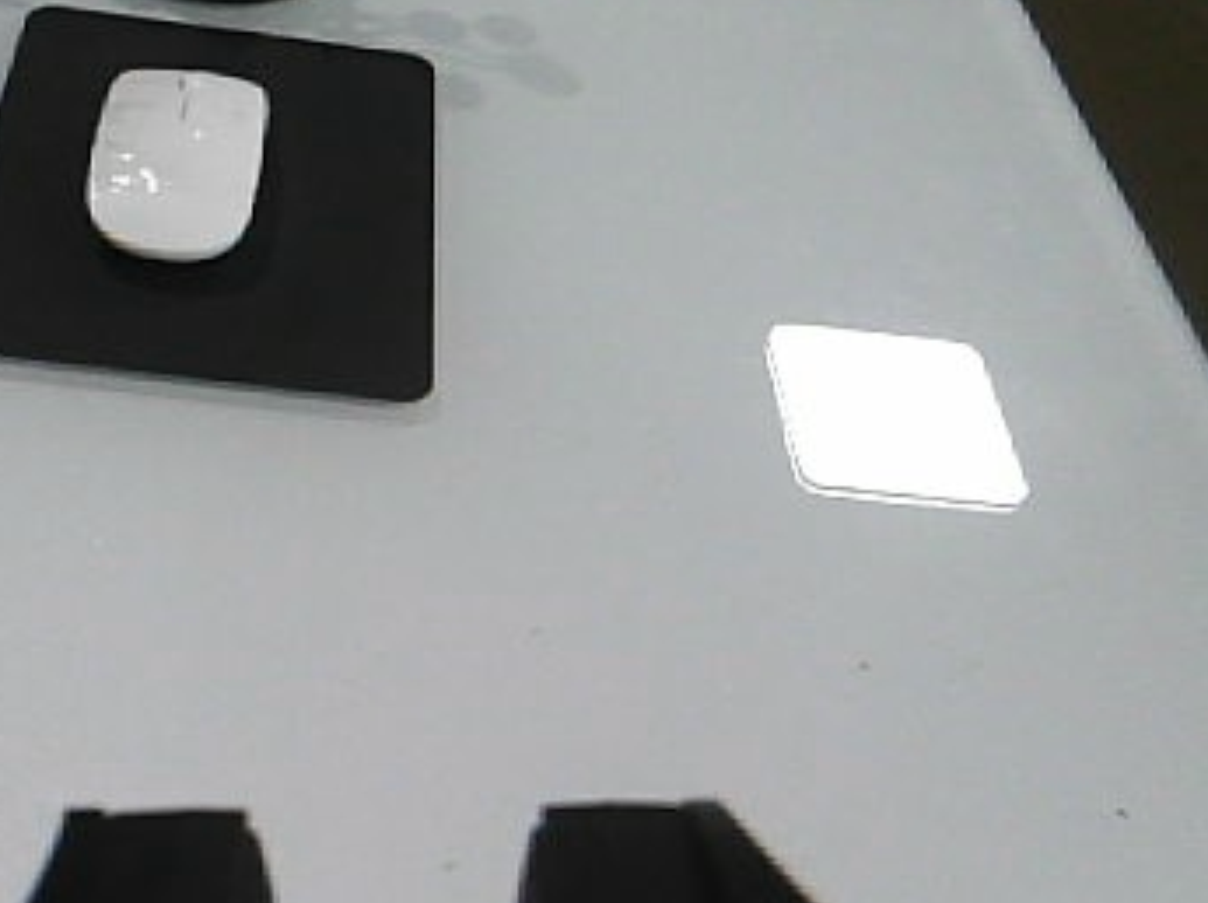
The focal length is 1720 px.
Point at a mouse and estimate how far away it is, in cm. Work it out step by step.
Pixel: (176, 152)
Opposite edges: (91, 150), (257, 178)
Size in pixels = √((257 − 91)² + (178 − 150)²) = 168 px
Physical size ≈ 5.8 cm
Depth = focal length × physical size / size in pixels = 1720 × 5.8 / 168 = 59.4 cm
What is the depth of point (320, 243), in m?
0.606
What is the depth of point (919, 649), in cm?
51.1
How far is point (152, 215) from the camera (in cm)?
57.8
